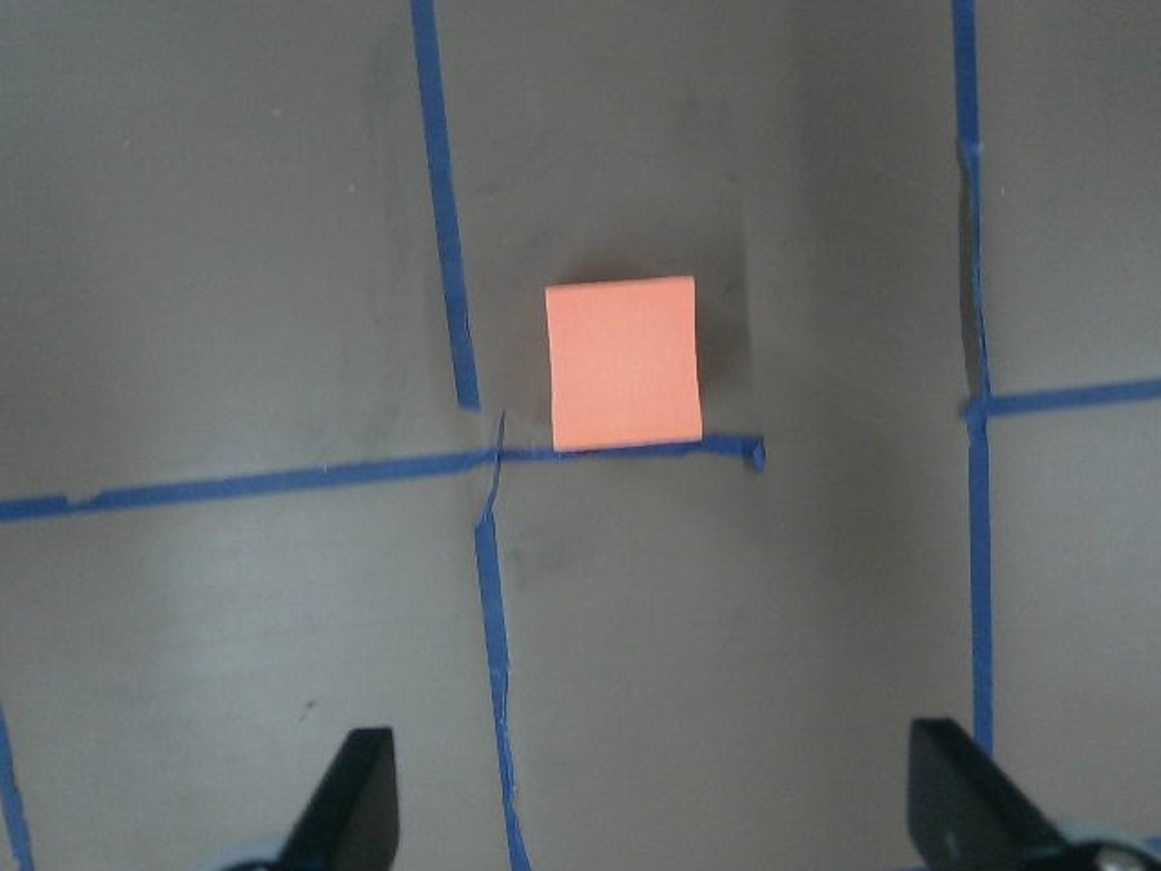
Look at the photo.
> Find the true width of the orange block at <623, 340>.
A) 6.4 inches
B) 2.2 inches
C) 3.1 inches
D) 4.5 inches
B
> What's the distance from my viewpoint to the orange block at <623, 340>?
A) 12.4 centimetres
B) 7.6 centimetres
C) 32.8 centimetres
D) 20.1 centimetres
C
